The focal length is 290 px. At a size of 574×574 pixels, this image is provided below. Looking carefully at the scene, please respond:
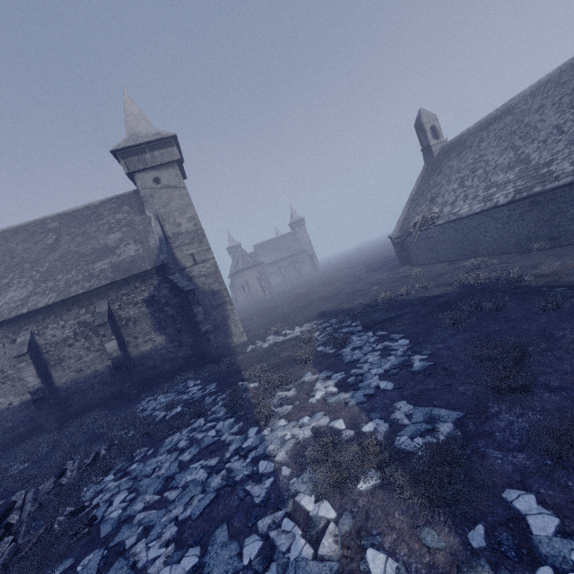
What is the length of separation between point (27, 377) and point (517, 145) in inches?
1218

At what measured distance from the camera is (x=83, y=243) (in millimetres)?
18781

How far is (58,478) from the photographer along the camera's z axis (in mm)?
8828

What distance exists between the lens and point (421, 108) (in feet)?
87.5

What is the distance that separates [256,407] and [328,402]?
2290 mm

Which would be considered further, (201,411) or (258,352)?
(258,352)

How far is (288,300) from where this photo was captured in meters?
37.4

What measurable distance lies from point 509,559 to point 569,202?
16.5 m

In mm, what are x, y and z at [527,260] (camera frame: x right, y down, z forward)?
(11701, -1286, 13945)

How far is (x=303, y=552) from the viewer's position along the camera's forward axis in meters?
4.03

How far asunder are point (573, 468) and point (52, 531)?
9.53 meters

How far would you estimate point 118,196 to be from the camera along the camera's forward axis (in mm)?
20797

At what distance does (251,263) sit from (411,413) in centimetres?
5682

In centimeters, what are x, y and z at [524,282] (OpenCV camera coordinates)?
(934, -19, 1130)

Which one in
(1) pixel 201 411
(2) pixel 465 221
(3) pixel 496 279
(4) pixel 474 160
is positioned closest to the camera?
(1) pixel 201 411

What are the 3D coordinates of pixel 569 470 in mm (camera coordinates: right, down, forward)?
(3774, 2454, 3840)

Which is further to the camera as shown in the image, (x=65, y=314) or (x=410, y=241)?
(x=410, y=241)

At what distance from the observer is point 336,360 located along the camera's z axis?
10789 millimetres

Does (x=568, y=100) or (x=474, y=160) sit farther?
(x=474, y=160)

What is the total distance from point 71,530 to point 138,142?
20.6m

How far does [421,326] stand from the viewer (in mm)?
10875

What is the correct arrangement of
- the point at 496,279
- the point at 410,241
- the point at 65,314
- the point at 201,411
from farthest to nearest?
the point at 410,241 → the point at 65,314 → the point at 496,279 → the point at 201,411

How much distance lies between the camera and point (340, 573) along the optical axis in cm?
367
